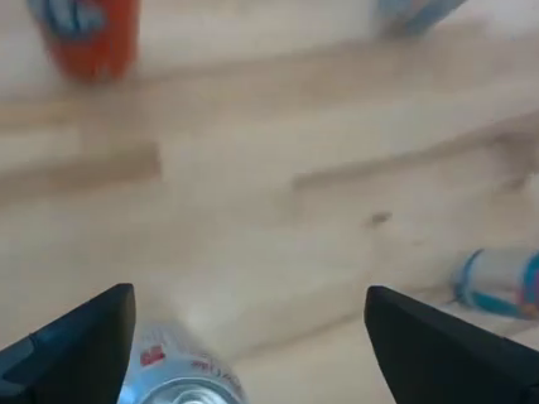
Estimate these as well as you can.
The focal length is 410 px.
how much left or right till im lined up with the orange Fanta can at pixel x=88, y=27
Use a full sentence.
With respect to the gripper tips, the lateral displacement of the orange Fanta can at pixel x=88, y=27 is 7.8 centimeters to the left.

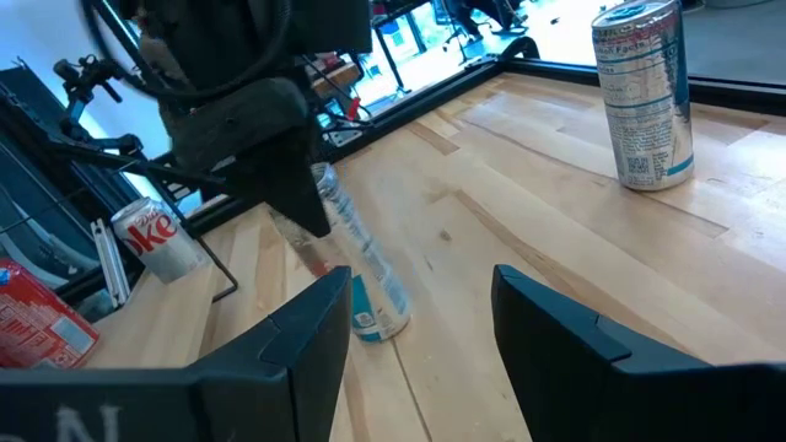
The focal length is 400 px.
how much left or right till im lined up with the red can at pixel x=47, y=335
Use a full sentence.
With respect to the gripper tips, the lateral displacement of the red can at pixel x=47, y=335 is 32.9 centimeters to the left.

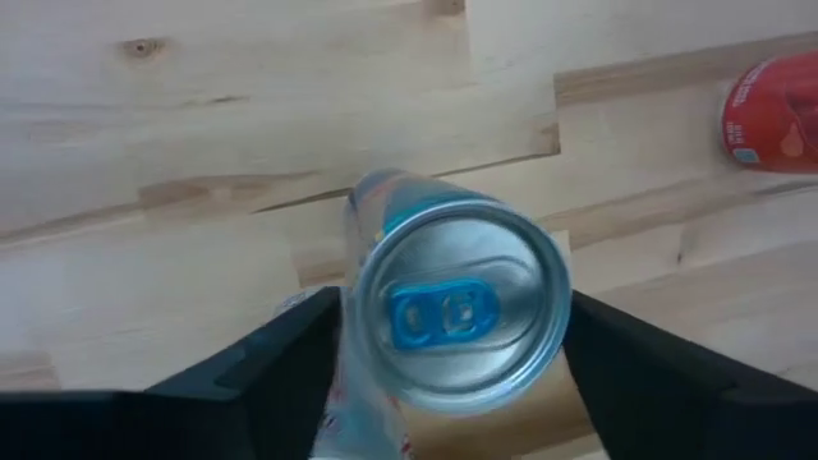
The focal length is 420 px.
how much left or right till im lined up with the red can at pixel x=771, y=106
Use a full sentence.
With respect to the gripper tips, the lateral displacement of the red can at pixel x=771, y=106 is 17.5 centimeters to the right.

